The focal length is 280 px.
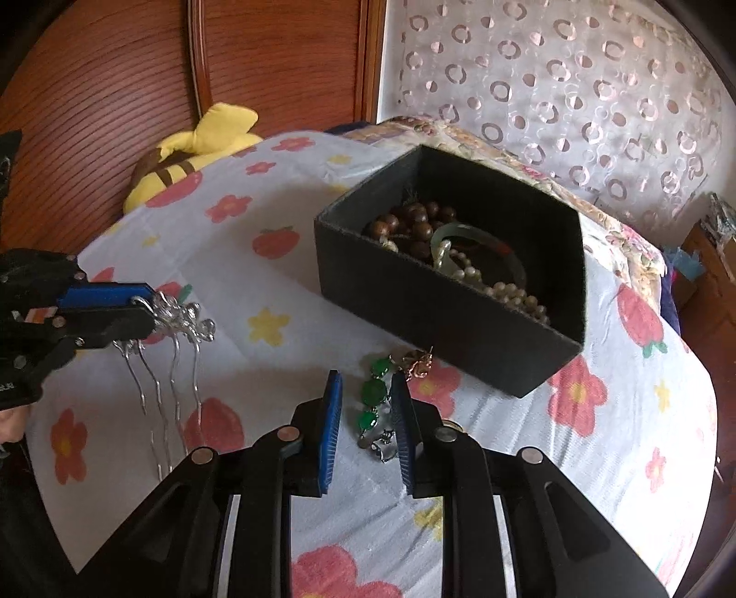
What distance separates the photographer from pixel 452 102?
4.852 ft

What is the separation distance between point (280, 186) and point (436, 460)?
254 millimetres

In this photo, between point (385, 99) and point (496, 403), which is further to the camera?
point (385, 99)

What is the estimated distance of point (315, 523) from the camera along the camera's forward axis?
9.4 cm

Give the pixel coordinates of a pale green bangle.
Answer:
[460, 232]

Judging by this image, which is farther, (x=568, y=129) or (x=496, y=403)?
(x=568, y=129)

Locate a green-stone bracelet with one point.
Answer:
(374, 400)

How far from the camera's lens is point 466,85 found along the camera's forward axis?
133.1 centimetres

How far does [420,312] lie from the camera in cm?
12.4

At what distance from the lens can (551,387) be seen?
0.134m

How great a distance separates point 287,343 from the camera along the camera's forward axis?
14.5cm

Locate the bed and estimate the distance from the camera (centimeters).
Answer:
(229,257), 18.2 centimeters

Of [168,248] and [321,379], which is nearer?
[321,379]

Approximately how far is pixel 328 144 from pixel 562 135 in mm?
1755

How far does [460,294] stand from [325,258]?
6.5cm

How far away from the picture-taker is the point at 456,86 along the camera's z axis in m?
1.371

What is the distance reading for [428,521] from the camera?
0.095 metres

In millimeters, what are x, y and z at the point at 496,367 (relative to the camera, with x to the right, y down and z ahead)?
(61, 27, 122)

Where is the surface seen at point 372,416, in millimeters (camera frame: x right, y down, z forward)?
(3, 48, 122)

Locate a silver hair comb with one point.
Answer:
(175, 331)

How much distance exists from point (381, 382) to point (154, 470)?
0.421 feet
